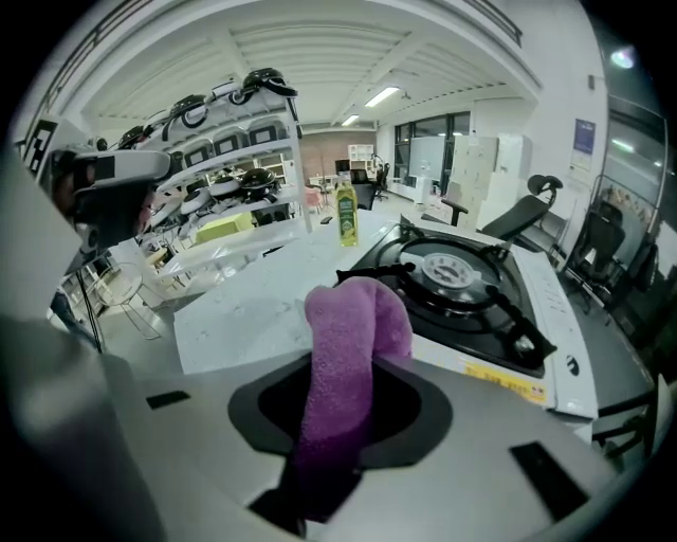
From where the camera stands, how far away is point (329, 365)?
7.4 centimetres

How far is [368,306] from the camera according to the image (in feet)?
0.305

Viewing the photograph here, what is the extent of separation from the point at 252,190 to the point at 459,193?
333.5 cm

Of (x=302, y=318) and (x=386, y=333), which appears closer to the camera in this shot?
(x=386, y=333)

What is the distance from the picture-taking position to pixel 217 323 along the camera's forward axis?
0.236m

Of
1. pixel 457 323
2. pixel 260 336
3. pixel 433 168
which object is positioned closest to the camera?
pixel 457 323

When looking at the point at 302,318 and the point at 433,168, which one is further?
the point at 433,168

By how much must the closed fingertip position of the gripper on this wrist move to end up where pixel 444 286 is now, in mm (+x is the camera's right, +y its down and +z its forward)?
(116, -38, 47)

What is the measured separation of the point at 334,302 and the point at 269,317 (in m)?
0.198

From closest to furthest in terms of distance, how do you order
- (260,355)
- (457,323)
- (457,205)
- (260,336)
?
(457,323), (260,355), (260,336), (457,205)

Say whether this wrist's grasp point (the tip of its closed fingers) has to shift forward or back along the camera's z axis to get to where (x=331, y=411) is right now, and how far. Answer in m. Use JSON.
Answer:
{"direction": "back", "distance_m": 0.035}

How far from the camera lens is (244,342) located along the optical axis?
0.677 feet

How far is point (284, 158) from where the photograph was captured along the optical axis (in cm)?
483.3

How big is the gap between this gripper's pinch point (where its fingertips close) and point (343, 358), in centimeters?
3.4

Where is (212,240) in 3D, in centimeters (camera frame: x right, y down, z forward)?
(-166.6, -40.3, 168.3)

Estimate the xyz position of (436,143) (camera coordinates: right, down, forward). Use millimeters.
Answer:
(2446, -3379, 3144)

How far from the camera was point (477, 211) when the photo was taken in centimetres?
217.5

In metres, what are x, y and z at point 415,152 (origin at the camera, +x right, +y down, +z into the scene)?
(2.244, -3.711, 4.027)

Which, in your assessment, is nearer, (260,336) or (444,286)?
(444,286)

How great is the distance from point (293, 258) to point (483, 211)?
10.176ft

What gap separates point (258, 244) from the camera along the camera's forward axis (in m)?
1.380

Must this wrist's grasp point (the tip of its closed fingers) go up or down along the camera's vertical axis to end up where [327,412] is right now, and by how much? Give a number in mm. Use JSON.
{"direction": "down", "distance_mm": 25}

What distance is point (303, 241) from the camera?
457 millimetres

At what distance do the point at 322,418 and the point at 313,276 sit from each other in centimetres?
26.7

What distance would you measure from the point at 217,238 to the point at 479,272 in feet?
7.816

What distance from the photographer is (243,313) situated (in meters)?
0.252

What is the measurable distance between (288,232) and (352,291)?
1.555m
